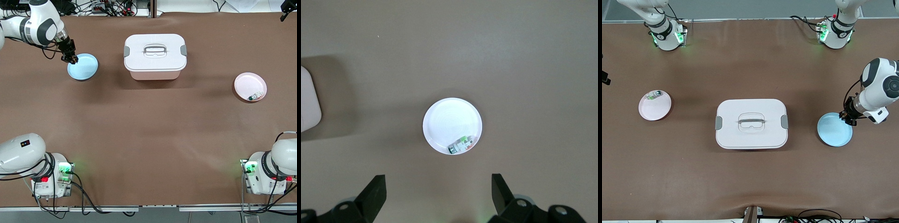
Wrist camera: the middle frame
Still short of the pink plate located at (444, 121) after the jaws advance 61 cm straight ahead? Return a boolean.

false

